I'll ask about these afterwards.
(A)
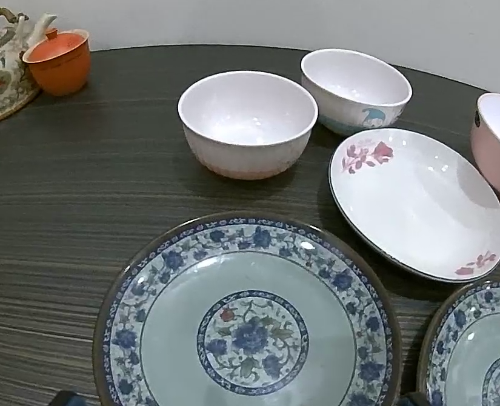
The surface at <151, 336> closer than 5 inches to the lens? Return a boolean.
false
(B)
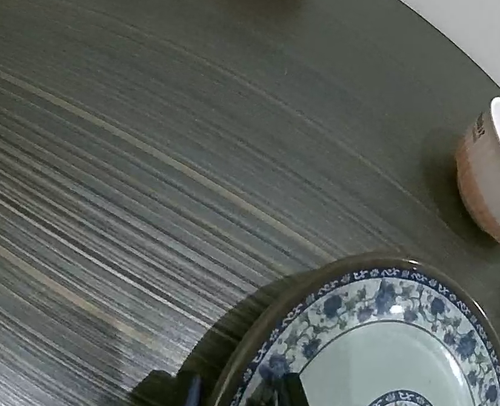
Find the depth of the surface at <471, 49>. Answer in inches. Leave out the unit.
15.2
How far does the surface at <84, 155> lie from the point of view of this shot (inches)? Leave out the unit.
6.3
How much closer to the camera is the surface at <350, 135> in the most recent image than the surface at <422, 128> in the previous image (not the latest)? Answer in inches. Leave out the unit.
7.2
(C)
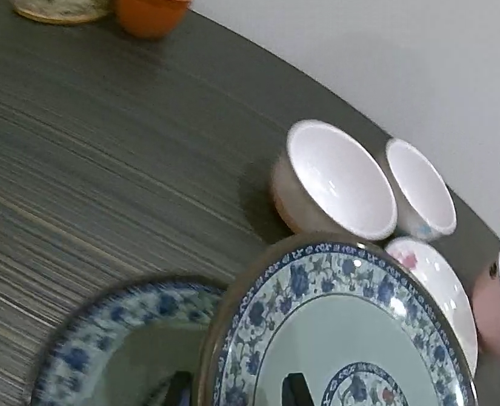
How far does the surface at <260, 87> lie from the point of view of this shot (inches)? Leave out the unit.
17.1
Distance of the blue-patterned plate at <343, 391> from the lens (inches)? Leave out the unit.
6.3
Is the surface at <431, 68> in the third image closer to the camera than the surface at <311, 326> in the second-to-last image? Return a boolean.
false
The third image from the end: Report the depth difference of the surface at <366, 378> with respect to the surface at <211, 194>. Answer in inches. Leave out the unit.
-4.4
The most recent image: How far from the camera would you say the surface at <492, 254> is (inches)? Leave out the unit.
21.6
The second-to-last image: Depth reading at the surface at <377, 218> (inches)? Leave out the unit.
8.0
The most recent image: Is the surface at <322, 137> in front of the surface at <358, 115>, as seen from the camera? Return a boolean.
true
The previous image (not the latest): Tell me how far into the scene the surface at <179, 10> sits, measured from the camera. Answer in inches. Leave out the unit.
9.1
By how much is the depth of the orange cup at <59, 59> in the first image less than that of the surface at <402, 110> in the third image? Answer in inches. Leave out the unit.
5.3
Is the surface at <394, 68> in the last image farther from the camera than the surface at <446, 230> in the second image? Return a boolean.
true
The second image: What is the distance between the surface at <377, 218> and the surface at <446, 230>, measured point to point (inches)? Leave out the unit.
2.4
